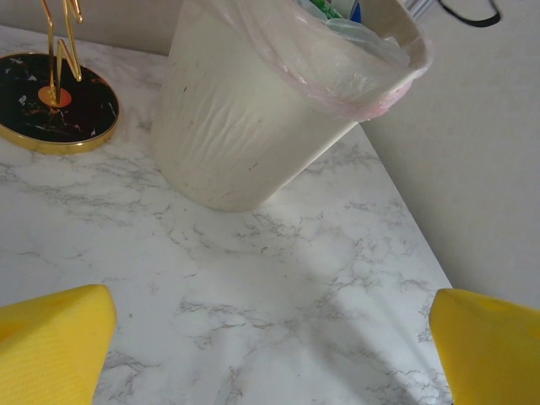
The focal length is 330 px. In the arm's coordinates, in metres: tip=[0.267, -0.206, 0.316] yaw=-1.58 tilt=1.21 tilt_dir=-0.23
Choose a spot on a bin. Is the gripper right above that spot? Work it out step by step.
Bin: at (245, 126)
Going straight down, the gripper lands at: (109, 397)
Gap right in the image ≈ 0.038 m
Gap up in the image ≈ 0.223 m
Image right, in the arm's axes = (cos(yaw), sin(yaw)) = (cos(-1.58), sin(-1.58)) = (-0.009, -1.000)
Image up, in the arm's axes = (-sin(yaw), cos(yaw)) = (1.000, -0.009)
Move = gap right × image right + gap up × image up = 0.038 × (-0.009, -1.000) + 0.223 × (1.000, -0.009) = (0.223, -0.040) m
New position = tip + move = (0.267, -0.206) + (0.223, -0.040) = (0.490, -0.246) m
Length of the move = √(0.223² + (-0.040)²) = 0.227 m
Lined up (within 0.02 m)? 0.227 ≥ 0.02, so no
